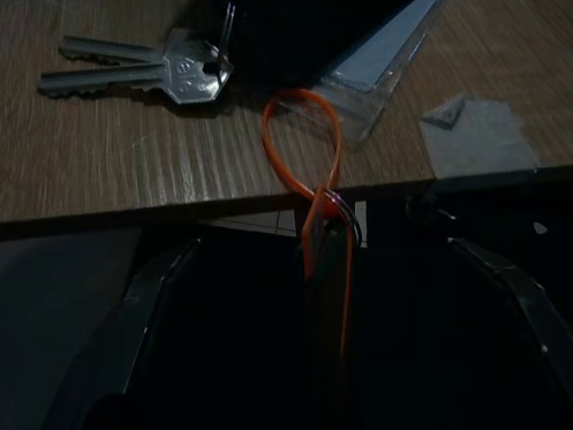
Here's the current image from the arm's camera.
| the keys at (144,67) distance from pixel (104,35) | 2.8 centimeters |
